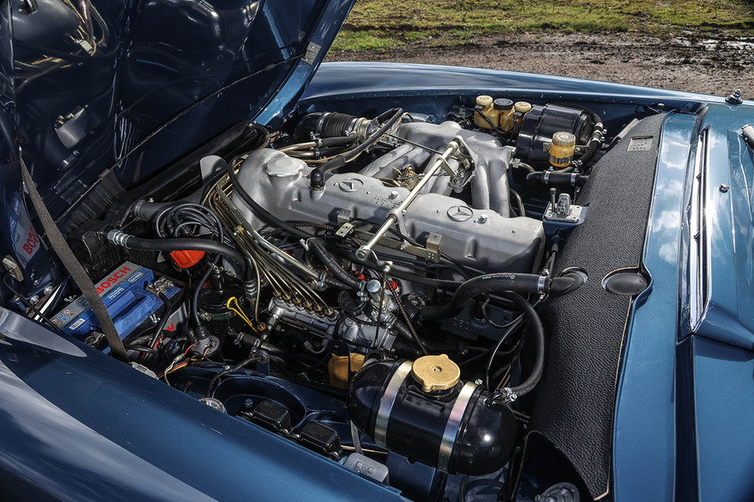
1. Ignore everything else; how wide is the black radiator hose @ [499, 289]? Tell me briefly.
It's about 4 centimetres across.
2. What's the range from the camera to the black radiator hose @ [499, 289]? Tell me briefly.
About 143 centimetres from the camera.
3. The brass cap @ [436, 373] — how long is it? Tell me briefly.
Looks like 7 centimetres.
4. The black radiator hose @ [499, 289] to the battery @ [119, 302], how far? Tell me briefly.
roughly 69 centimetres
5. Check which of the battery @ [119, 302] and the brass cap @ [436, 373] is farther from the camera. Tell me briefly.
The more distant is the battery.
